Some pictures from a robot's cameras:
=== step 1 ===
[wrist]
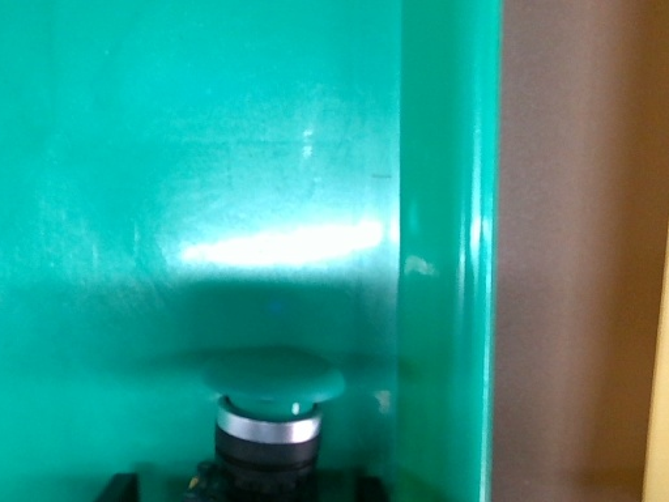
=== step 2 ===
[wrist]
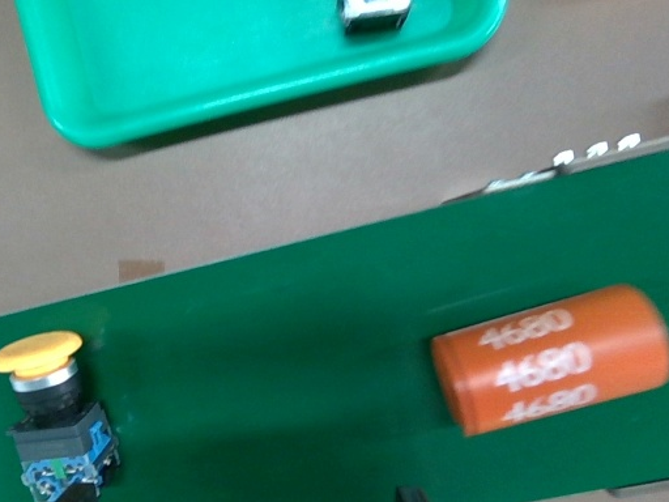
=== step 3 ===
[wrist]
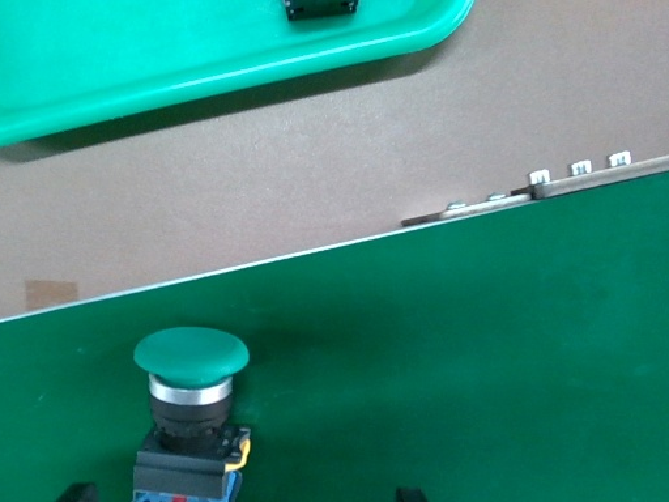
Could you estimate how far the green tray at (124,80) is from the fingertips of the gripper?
roughly 204 millimetres

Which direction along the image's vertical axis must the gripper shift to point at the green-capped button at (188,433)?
up

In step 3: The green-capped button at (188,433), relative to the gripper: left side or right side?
left

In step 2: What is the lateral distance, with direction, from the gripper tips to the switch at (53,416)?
96 millimetres left

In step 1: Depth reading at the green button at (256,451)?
roughly 133 millimetres

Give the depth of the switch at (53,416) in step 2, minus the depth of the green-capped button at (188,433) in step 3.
64 millimetres

